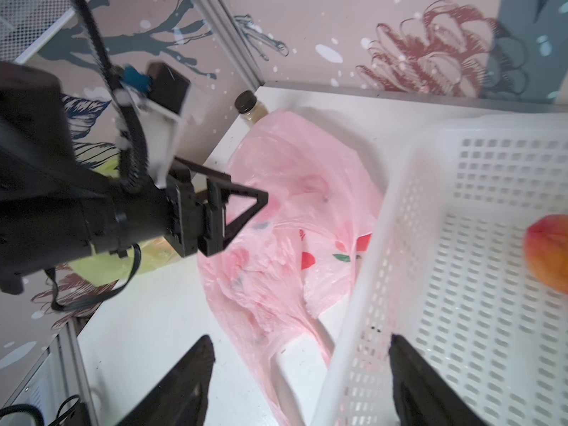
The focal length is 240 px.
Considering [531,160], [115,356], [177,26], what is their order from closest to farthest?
[531,160] → [115,356] → [177,26]

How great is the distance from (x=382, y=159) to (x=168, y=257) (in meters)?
0.43

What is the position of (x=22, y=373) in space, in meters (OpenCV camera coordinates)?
(-0.584, 0.335, 0.579)

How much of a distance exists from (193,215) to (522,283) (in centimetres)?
32.5

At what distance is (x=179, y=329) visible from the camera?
425mm

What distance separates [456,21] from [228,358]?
54.9 centimetres

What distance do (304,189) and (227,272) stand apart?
0.19 m

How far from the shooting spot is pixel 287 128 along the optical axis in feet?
1.32

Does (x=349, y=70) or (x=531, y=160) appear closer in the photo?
(x=531, y=160)

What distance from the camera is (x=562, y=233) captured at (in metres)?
0.18

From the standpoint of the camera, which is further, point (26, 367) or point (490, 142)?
point (26, 367)

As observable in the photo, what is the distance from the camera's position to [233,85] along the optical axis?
0.67 m

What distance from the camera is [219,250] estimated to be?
229mm

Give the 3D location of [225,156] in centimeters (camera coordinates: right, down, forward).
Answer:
(-14.0, -12.8, 58.7)

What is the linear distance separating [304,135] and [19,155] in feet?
1.05

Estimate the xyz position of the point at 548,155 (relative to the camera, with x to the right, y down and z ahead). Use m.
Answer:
(0.238, -0.048, 0.199)

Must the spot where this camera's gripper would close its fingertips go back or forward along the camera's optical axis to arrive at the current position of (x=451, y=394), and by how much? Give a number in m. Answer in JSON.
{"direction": "back", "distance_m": 0.032}

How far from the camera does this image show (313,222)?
384 millimetres

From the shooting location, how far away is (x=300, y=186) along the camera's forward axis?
428 millimetres

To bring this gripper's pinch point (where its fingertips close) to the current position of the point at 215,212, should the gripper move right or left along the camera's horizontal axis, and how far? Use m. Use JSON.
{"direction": "left", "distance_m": 0.066}

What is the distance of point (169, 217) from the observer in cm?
22.1

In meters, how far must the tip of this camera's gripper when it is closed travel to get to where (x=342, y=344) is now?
0.12

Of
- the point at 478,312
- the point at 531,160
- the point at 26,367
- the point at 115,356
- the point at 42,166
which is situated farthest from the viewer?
the point at 26,367

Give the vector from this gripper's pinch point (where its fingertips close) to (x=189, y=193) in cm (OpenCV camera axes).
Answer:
(-8.5, -6.5, 10.8)

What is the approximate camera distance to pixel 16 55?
37.5 cm

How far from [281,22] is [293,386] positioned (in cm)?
61.0

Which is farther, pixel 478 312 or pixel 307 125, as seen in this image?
pixel 307 125
